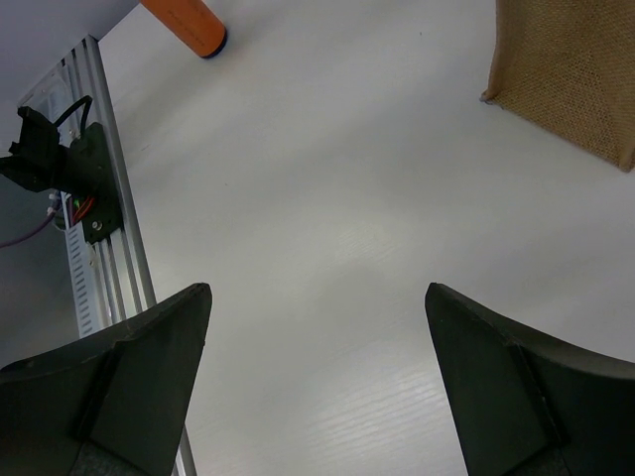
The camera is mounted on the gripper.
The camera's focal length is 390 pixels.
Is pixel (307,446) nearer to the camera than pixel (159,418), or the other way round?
Should be pixel (159,418).
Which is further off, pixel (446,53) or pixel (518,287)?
Pixel (446,53) is the farther one.
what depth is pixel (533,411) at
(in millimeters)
Depth: 75mm.
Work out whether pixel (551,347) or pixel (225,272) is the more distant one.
Pixel (225,272).
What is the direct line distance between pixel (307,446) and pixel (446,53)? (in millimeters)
approx 412mm
